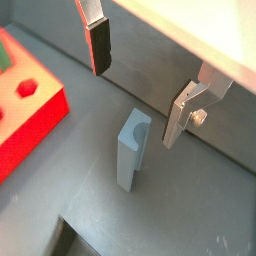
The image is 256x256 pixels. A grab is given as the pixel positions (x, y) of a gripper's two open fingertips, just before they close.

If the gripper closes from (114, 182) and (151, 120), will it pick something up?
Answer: Yes

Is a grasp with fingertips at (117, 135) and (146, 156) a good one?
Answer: Yes

